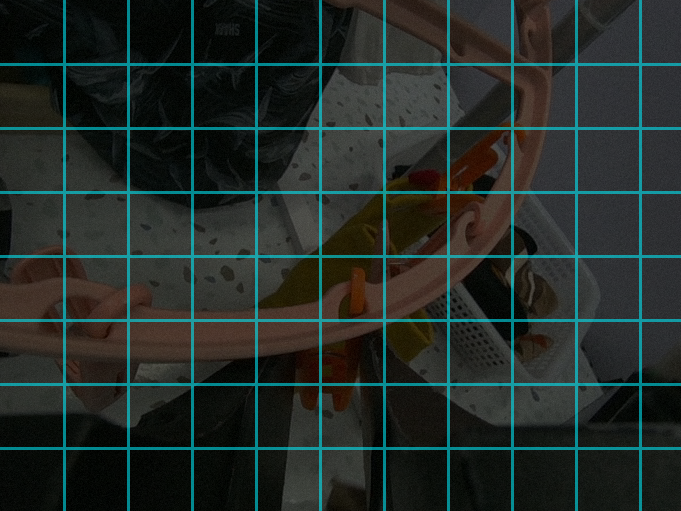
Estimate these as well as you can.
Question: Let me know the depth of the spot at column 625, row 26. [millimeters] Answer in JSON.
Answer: {"result_mm": 632}

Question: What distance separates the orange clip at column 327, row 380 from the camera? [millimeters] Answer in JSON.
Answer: {"result_mm": 132}

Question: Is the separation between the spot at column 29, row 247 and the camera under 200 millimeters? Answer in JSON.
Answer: {"result": false}

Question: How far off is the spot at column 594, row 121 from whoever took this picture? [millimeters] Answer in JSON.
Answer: {"result_mm": 694}

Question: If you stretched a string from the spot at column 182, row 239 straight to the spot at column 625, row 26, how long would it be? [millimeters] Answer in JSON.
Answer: {"result_mm": 678}

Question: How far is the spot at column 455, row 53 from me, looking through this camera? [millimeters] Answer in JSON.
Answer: {"result_mm": 158}

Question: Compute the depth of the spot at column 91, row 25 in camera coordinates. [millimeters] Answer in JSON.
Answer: {"result_mm": 372}

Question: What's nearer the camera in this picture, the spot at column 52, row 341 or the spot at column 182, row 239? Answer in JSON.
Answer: {"result": "spot at column 52, row 341"}

